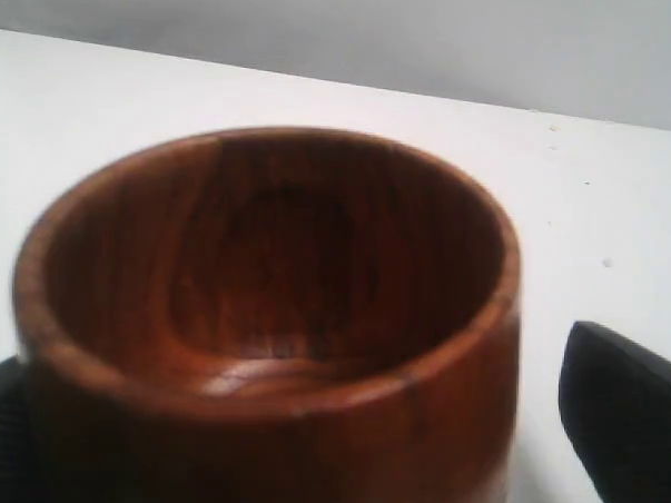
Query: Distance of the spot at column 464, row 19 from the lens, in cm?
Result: The spot at column 464, row 19 sits about 34.9 centimeters away.
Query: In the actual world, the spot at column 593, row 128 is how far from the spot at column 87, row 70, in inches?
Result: 13.1 inches
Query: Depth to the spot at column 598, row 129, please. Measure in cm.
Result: About 33.5 centimeters from the camera.
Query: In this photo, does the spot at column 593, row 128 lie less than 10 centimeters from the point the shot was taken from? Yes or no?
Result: No
